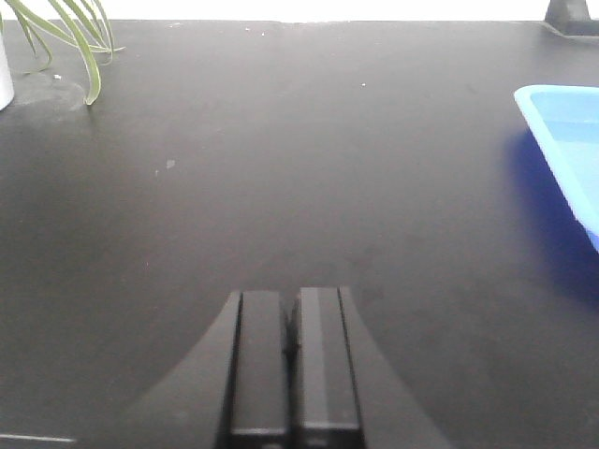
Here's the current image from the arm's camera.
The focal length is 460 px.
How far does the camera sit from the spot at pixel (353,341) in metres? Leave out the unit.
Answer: 0.093
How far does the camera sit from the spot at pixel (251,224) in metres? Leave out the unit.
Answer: 0.356
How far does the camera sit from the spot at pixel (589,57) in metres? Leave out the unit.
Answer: 0.629
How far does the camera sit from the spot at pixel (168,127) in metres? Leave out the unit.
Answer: 0.490
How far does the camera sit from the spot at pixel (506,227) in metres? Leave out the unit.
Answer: 0.347
